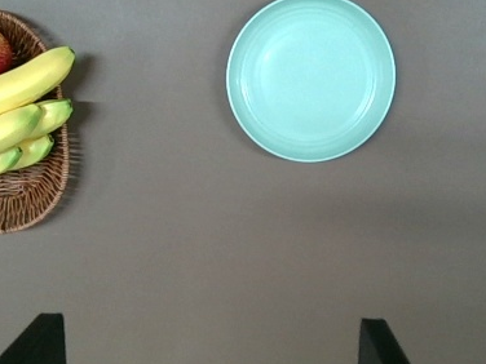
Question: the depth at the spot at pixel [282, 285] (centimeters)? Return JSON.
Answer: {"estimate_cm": 67.6}

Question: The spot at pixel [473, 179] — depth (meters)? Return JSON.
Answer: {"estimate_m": 0.633}

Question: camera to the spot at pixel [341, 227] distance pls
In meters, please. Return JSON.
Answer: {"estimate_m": 0.654}

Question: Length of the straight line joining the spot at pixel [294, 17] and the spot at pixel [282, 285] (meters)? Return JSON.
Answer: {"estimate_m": 0.346}

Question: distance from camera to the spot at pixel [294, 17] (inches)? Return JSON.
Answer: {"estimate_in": 23.0}

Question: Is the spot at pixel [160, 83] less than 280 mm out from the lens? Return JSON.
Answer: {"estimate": false}

